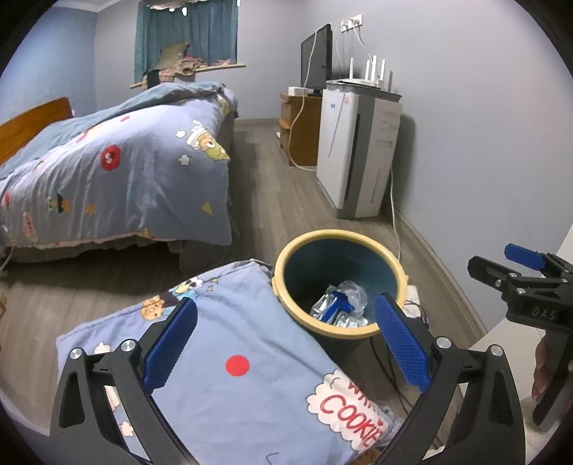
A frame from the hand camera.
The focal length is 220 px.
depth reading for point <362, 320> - 0.510m
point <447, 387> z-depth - 0.041m
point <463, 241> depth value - 0.566m
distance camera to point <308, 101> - 1.201m
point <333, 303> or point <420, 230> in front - point <333, 303>
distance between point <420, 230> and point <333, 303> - 0.573m
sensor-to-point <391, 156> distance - 0.834m
